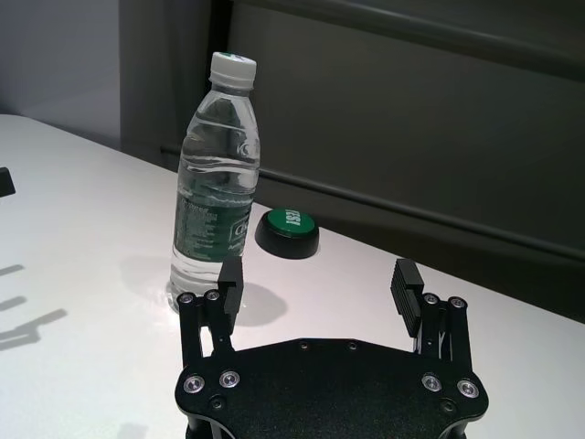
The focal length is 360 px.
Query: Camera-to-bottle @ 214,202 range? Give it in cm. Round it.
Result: It's 28 cm away.
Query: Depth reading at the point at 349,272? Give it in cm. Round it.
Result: 46 cm from the camera.
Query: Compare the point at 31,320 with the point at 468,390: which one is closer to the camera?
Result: The point at 468,390 is the nearer one.
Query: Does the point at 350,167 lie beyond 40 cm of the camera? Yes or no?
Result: Yes.
